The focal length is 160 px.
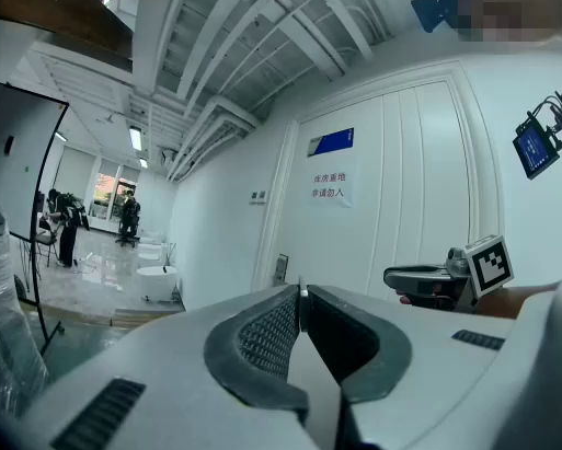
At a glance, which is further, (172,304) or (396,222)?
(172,304)

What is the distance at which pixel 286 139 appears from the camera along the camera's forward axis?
1.060 meters

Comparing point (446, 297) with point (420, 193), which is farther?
point (420, 193)

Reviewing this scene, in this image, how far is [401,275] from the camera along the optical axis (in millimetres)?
208

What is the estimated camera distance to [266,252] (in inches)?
40.10

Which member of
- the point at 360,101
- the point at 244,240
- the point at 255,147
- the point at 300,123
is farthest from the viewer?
the point at 255,147

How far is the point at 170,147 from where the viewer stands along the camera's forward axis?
9.815 ft

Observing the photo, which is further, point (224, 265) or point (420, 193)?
point (224, 265)

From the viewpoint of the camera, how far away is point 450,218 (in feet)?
1.233

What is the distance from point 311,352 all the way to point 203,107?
2.346 metres

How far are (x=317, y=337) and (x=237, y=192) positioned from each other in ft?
5.046

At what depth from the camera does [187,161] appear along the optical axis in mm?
3040

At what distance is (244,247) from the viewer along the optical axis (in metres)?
1.253

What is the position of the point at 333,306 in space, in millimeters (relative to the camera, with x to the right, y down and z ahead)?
(26, 43, 80)

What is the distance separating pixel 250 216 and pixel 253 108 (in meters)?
1.068

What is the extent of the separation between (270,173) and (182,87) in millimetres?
1177

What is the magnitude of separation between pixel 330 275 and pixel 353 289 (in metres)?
0.120

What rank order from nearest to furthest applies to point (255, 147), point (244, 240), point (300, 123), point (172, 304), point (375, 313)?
point (375, 313), point (300, 123), point (244, 240), point (255, 147), point (172, 304)

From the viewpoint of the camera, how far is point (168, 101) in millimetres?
1368

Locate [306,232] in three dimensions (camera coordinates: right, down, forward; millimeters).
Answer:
(127, 40, 832)

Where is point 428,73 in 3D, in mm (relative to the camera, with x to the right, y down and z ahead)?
(661, -684, 392)

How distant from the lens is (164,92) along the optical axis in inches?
49.43

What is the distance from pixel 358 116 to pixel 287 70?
92.1 centimetres
